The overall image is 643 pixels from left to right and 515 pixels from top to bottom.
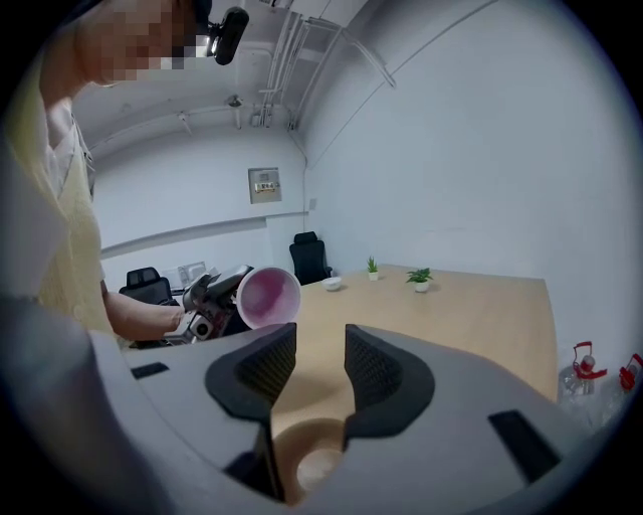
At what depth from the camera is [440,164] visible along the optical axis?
25.51 inches

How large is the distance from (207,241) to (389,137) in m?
2.469

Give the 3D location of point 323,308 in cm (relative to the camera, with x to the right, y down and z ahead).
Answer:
(0.9, 22.2, 56.7)

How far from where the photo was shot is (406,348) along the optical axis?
2.61 inches

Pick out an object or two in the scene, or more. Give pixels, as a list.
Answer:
- bowl [302,468]

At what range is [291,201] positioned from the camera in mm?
2304

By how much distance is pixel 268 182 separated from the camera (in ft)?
7.079

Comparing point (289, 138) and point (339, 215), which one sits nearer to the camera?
point (339, 215)

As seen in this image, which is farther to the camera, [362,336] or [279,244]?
[279,244]

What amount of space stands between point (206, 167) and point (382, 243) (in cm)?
256.9

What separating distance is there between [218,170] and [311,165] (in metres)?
1.419

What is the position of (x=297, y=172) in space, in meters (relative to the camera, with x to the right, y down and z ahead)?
(-0.375, -1.288, 2.314)

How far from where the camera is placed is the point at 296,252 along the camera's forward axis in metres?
2.230

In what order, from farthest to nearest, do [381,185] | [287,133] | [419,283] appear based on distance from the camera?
[287,133] > [381,185] > [419,283]

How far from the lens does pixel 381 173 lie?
1.066m

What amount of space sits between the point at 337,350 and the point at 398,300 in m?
0.324

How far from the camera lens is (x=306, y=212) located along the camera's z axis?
240.0 cm

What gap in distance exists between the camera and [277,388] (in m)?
0.068
